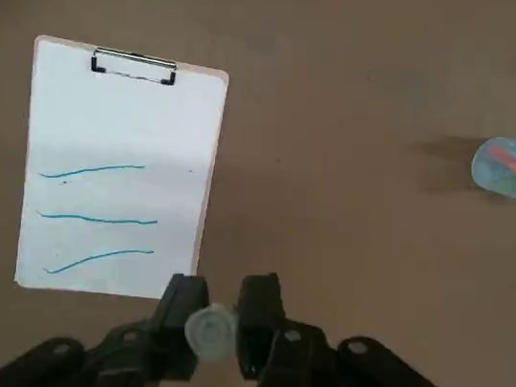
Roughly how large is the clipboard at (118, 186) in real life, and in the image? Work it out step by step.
Physical span ≈ 30.8 cm
Edges: (108, 292), (132, 52)
Span in the image = √((132 − 108)² + (292 − 52)²) = 241 px
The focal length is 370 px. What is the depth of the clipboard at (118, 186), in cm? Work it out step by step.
Distance = focal length × physical span / span in the image = 370 × 30.8 / 241 = 47.3 cm
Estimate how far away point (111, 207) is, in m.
0.463
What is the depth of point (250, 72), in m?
0.460
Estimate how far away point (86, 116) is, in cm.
43.4
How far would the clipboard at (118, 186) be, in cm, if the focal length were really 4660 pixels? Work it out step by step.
Distance = focal length × physical span / span in the image = 4660 × 30.8 / 241 = 595.6 cm
